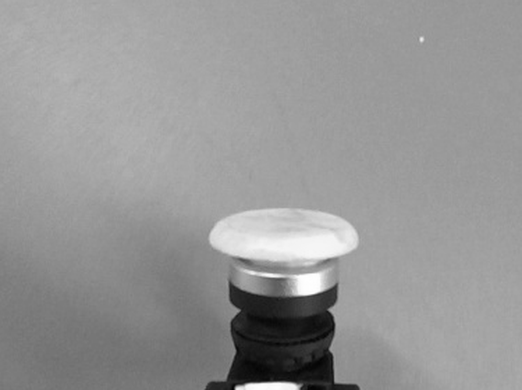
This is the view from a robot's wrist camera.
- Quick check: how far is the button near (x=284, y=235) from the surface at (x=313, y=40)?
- 16.3 cm
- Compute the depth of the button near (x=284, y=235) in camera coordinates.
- 12.8 cm
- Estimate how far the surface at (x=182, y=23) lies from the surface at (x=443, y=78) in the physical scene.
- 12.9 cm
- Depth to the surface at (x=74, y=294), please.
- 24.3 cm
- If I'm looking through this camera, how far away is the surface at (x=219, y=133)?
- 25.7 cm
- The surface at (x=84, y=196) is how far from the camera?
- 25.4 cm
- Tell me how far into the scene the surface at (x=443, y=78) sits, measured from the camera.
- 25.8 cm
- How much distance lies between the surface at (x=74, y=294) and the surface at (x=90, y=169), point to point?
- 5.7 cm
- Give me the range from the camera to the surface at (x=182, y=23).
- 27.2 cm
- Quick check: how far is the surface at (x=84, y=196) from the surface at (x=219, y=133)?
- 6.7 cm
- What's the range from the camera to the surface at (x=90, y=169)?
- 25.7 cm
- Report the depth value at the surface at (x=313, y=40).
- 26.6 cm
